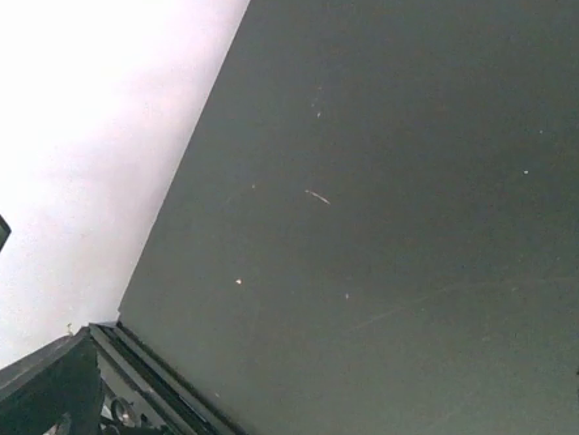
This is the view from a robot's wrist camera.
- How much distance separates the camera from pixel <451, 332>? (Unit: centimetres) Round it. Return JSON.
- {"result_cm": 36}
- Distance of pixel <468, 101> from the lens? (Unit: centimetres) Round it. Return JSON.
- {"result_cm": 41}
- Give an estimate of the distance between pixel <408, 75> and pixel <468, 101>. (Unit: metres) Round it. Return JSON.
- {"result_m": 0.08}
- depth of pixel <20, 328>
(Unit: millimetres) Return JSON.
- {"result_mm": 743}
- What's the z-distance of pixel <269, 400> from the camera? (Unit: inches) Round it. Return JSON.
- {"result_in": 18}
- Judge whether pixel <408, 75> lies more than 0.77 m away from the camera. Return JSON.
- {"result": false}
